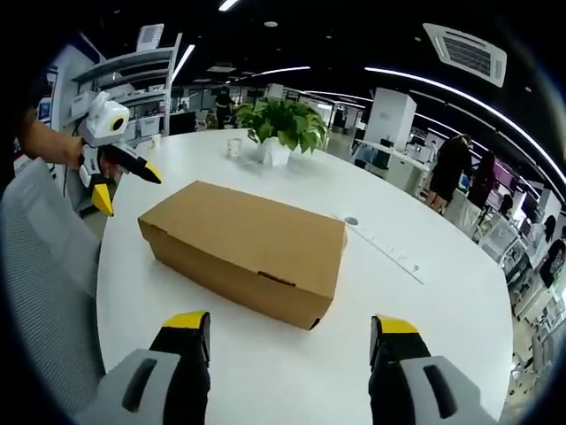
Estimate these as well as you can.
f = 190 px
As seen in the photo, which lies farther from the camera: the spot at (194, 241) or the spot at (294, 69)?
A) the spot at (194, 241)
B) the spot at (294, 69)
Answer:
B)
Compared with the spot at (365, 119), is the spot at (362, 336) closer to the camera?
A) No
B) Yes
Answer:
B)
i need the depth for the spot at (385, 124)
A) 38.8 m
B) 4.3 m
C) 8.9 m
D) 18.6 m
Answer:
B)
